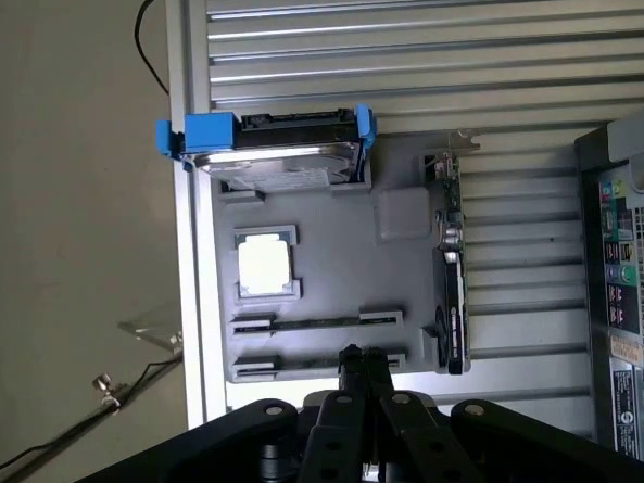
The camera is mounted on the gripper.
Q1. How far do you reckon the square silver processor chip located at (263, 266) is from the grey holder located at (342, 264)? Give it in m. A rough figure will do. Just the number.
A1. 0.07

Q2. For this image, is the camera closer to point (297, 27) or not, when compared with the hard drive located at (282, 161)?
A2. No.

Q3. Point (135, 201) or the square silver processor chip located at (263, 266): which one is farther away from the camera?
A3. point (135, 201)

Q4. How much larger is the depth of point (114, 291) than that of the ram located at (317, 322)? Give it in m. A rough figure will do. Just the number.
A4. 0.90

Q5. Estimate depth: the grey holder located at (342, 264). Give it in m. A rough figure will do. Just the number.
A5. 0.37

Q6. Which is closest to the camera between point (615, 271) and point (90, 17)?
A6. point (615, 271)

